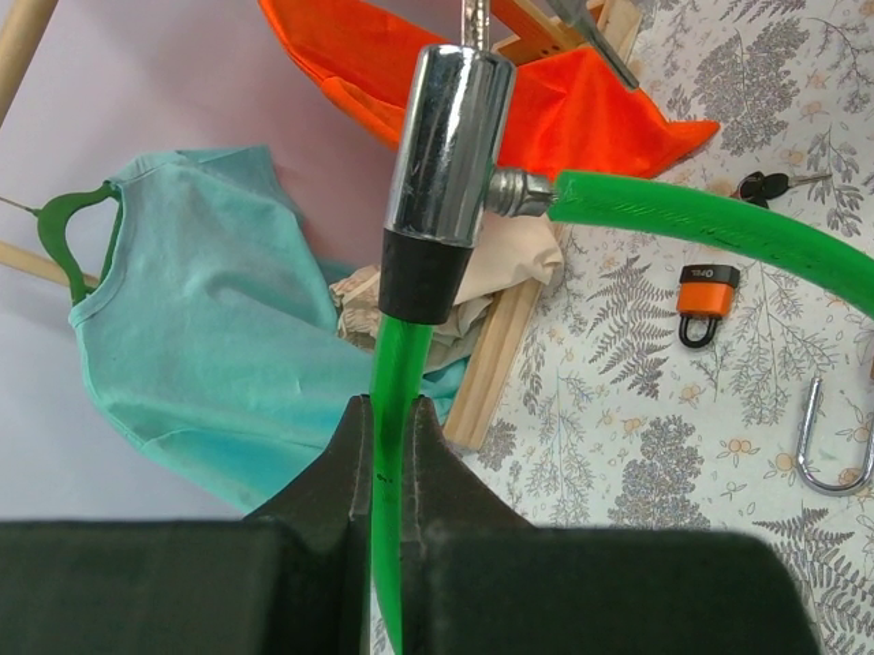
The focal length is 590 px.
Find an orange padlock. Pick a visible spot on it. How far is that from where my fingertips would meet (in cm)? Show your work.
Where the fingertips would meet: pixel (392, 407), depth ≈ 14.9 cm
Orange padlock: pixel (710, 280), depth ≈ 49.4 cm
Ahead = object depth - fingertip depth = 49.4 - 14.9 = 34.5 cm
Right of the fingertips ≈ 26.4 cm
Down from the fingertips ≈ -6.4 cm
Distance = √(ahead² + right² + down²) = √(34.5² + 26.4² + (-6.4)²) = 43.9 cm
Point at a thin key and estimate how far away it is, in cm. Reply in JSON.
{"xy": [774, 184], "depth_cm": 49.7}
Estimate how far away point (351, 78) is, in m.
0.541
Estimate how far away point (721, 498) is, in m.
0.448
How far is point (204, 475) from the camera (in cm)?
47.5
